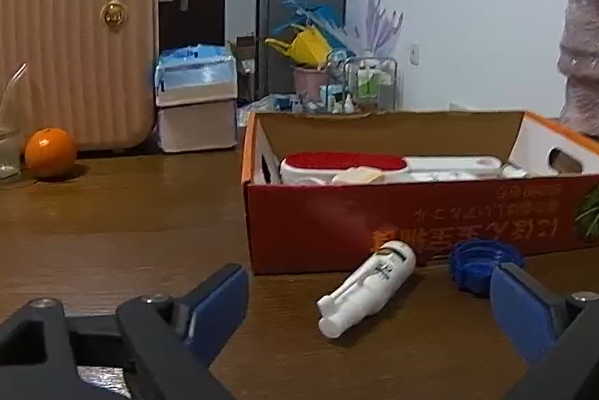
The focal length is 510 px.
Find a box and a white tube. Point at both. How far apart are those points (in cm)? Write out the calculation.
Box: pixel (440, 227), depth ≈ 36.6 cm
White tube: pixel (367, 288), depth ≈ 30.1 cm
Difference across the image ≈ 5.9 cm
Depth difference = 36.6 - 30.1 = 6.5 cm
Distance = √(difference across the image² + depth difference²) = √(5.9² + 6.5²) = 8.8 cm
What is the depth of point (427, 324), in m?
0.306
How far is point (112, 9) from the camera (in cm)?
53.6
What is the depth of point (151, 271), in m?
0.346
